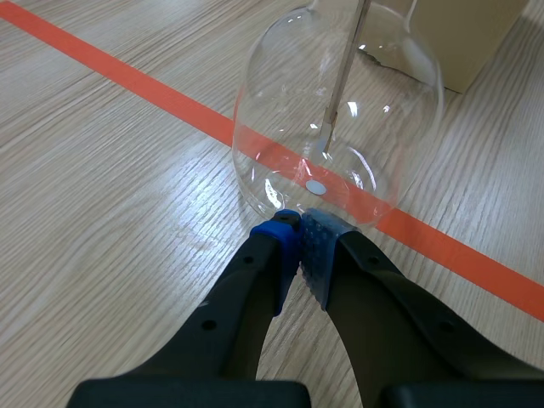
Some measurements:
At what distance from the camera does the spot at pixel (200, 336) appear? about 7.6 cm
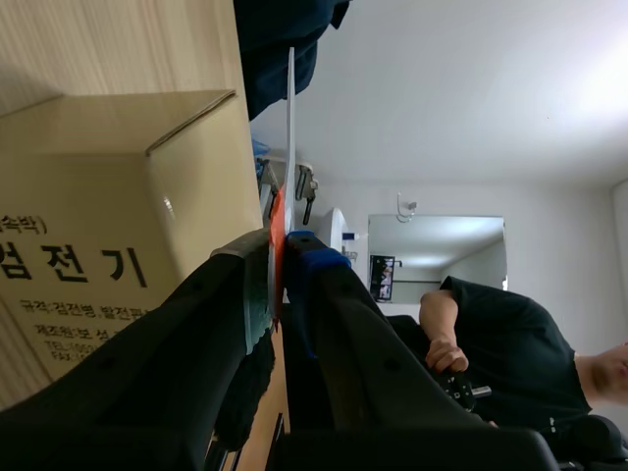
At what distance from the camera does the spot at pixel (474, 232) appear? about 270.5 cm
